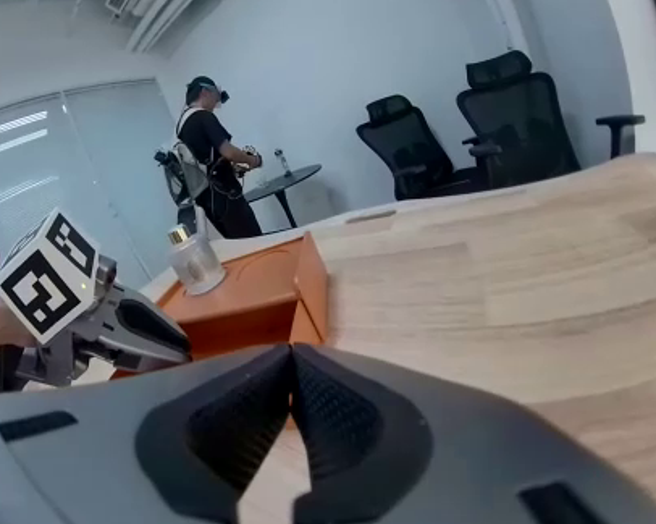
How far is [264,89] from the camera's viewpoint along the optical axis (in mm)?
1797

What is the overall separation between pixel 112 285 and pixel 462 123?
80.49 inches

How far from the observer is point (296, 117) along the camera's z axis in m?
1.877

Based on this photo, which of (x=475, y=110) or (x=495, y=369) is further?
(x=475, y=110)

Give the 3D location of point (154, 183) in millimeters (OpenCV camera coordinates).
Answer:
(-1645, -713, 1874)

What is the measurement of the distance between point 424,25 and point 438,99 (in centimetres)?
54.3

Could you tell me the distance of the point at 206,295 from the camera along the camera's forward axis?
12.54 inches

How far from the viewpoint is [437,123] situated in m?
1.572

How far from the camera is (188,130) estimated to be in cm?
106.3

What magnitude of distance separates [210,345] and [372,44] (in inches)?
80.95

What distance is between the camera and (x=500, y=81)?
88.6cm

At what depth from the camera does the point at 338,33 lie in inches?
54.11

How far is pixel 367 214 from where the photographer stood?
562mm

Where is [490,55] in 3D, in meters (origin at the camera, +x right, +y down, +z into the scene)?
(1.162, -1.314, 1.162)

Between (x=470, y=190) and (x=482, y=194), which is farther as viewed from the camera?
(x=470, y=190)

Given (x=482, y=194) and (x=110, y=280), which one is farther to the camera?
(x=482, y=194)

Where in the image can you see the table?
[545,298]

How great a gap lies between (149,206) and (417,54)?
256.8 centimetres
